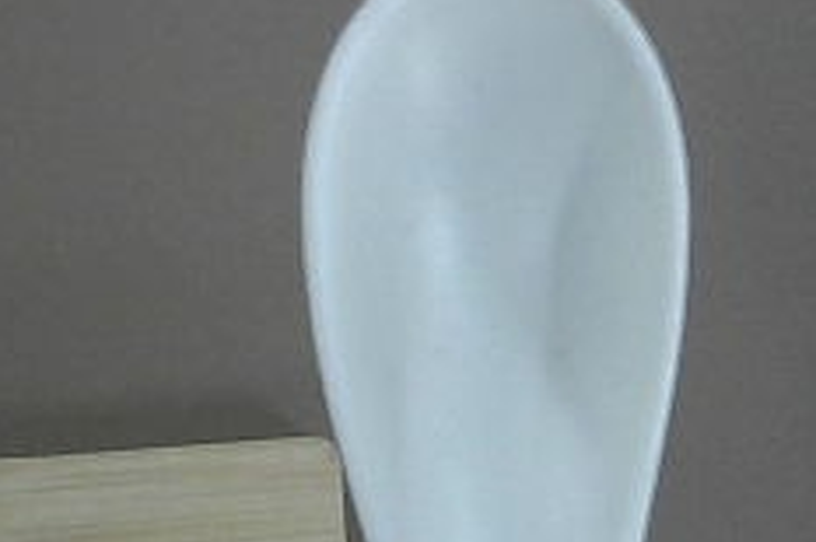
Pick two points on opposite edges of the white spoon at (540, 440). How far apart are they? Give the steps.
True span ≈ 3.1 cm
Edges: (341, 440), (660, 440)
Span in the image = 660 − 341 = 319 px
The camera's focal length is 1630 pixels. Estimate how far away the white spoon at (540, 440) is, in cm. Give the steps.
Distance = focal length × true span / span in the image = 1630 × 3.1 / 319 = 15.8 cm
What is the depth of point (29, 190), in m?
0.273
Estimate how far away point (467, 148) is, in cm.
17.3
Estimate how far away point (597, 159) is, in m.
0.177
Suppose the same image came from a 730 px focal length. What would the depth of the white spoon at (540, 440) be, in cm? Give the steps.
Distance = focal length × true span / span in the image = 730 × 3.1 / 319 = 7.1 cm
